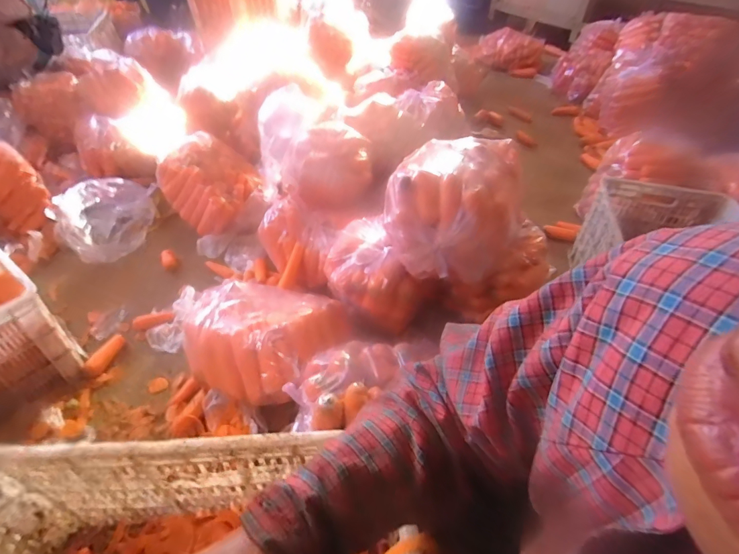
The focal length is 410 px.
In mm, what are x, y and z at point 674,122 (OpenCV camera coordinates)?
(1251, -634, 1666)

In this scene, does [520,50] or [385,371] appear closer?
[385,371]

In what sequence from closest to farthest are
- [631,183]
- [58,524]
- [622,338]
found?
[622,338] < [58,524] < [631,183]

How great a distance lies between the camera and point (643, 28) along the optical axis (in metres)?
1.950

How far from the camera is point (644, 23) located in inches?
77.28

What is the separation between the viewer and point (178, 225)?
129.8cm

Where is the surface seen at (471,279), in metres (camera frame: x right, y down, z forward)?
(0.211, 0.005, 0.845)

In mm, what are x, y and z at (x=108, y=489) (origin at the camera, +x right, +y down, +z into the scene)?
(-385, 314, 599)

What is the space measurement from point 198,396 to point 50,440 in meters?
0.293

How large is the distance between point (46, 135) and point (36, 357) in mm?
1105

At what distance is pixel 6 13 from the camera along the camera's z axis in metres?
1.508

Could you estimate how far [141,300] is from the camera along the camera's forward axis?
3.697 feet

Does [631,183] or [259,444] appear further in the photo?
[631,183]

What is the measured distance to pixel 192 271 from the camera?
46.85 inches

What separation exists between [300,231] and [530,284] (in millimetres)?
630

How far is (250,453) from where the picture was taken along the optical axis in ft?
1.787

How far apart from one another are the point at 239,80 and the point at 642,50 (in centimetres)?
178.3

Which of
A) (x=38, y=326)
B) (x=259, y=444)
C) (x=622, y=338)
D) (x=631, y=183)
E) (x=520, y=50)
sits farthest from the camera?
(x=520, y=50)

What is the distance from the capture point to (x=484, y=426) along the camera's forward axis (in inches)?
11.44

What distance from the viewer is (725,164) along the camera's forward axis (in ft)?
3.816

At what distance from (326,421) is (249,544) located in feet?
1.299

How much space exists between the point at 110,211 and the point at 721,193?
1.782 meters

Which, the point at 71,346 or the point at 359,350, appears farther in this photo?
the point at 71,346
